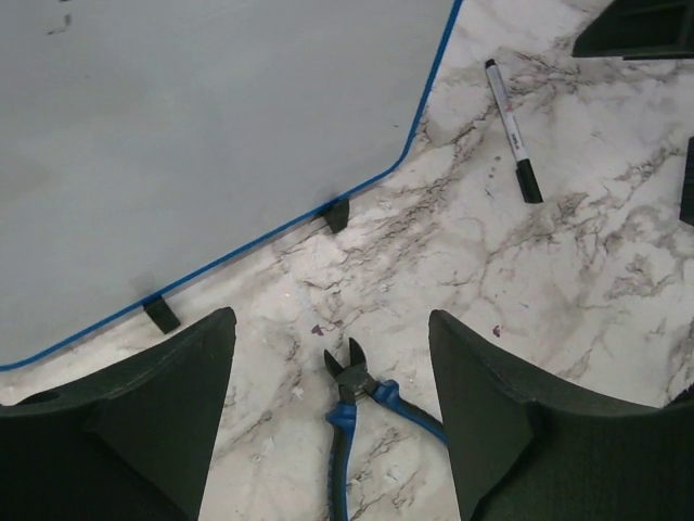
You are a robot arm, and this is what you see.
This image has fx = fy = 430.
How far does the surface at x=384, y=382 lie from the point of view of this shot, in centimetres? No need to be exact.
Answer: 31 cm
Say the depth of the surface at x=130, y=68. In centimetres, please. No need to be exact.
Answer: 14 cm
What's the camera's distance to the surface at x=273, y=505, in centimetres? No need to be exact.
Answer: 29 cm
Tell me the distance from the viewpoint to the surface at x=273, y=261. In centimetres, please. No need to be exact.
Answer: 32 cm
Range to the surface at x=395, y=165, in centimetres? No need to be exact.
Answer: 33 cm
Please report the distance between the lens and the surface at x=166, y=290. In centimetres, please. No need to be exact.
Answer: 28 cm
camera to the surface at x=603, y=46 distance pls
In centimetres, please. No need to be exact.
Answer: 28 cm
